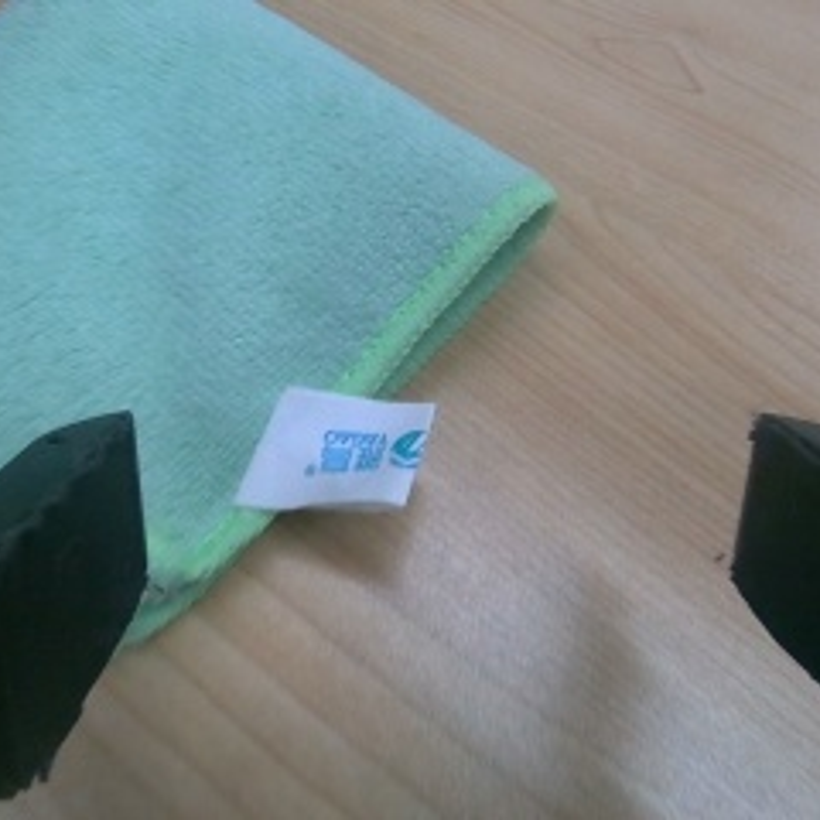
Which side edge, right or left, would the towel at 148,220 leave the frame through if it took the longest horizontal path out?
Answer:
Right.
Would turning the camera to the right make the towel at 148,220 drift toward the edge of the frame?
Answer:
Yes.
